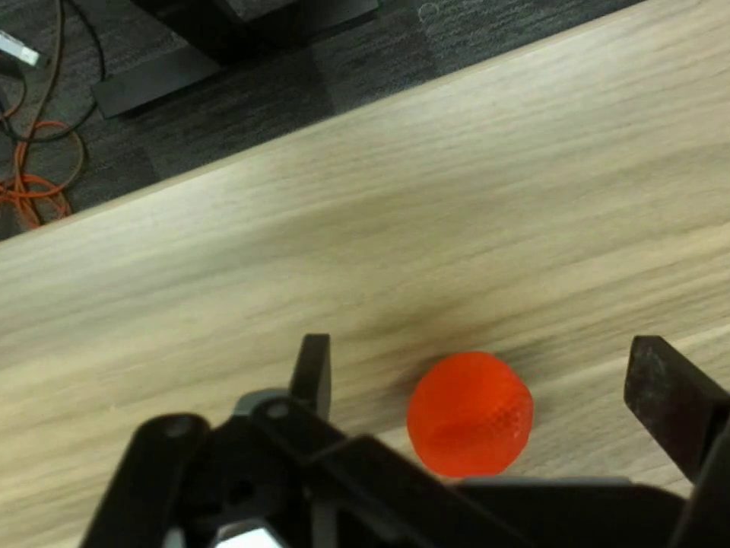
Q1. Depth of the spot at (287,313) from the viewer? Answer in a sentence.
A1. The spot at (287,313) appears at a camera distance of 21.8 centimetres.

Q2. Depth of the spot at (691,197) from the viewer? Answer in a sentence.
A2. The spot at (691,197) appears at a camera distance of 21.2 centimetres.

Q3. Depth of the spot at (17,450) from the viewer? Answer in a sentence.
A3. The spot at (17,450) appears at a camera distance of 22.6 centimetres.

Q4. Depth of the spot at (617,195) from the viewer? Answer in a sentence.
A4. The spot at (617,195) appears at a camera distance of 21.1 centimetres.

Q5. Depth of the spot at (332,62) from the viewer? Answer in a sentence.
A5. The spot at (332,62) appears at a camera distance of 121.9 centimetres.

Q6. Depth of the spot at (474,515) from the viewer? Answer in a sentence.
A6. The spot at (474,515) appears at a camera distance of 7.6 centimetres.

